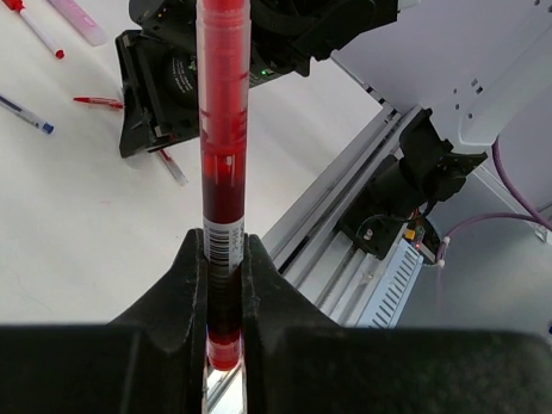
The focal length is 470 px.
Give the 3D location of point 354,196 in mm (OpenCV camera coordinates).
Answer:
(102, -15, 620)

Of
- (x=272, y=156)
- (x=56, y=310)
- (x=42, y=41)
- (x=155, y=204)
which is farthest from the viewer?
(x=272, y=156)

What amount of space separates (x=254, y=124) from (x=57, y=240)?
0.986 feet

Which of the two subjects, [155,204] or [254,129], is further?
[254,129]

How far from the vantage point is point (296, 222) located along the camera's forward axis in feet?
1.789

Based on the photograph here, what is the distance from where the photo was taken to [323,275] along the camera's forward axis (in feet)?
1.712

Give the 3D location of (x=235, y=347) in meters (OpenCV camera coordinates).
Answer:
(-0.011, 0.037, 0.123)

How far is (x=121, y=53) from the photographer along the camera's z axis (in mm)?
384

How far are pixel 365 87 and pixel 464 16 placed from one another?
0.633 ft

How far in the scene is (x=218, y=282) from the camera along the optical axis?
0.374 feet

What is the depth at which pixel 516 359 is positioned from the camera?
3.5cm

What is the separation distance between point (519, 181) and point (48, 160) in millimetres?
770

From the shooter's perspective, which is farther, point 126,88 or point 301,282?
point 301,282

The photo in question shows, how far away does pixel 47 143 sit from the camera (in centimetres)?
42.0

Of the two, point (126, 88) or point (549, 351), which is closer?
point (549, 351)

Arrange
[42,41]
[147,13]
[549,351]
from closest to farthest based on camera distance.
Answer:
[549,351] < [147,13] < [42,41]

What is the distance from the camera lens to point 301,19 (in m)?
0.292

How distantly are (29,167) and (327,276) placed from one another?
324 millimetres

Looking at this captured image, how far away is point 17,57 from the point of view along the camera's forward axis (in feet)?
1.488

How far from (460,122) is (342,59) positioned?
17.86 inches

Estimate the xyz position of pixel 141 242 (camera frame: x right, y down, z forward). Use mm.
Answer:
(-124, 33, 421)

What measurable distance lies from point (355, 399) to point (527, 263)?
0.821 meters

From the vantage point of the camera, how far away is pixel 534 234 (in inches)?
32.40
